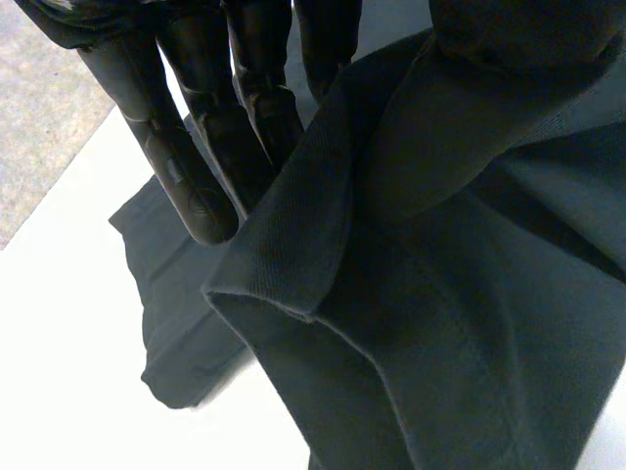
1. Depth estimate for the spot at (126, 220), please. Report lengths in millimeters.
435 mm
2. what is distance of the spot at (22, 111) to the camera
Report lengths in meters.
0.554 m
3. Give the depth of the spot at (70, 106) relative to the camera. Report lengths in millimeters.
591 mm
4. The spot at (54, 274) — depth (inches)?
18.3 in
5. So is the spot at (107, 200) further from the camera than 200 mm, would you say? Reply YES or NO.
YES
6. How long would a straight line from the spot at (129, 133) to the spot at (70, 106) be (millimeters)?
136 mm
